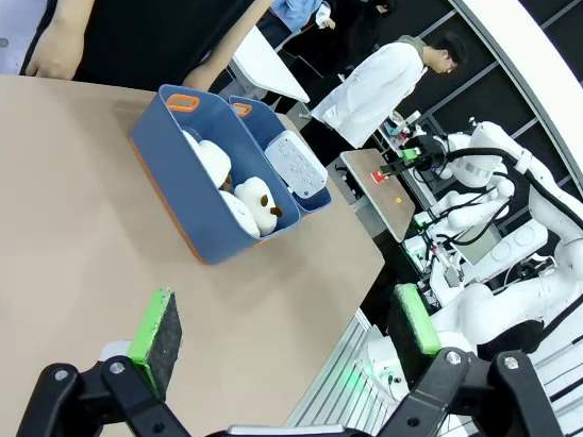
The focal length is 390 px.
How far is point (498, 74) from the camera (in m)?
3.819
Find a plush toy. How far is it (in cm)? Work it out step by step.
Location: (252, 192)
Edges: (245, 181), (275, 227)
Span in pixels = √((275 - 245)² + (227 - 181)²) = 55 px
Actual span ≈ 8.9 cm
Depth = focal length · actual span / span in pixels = 390 · 8.9 / 55 = 63.1 cm
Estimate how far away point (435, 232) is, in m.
2.116
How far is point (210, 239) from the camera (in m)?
0.514
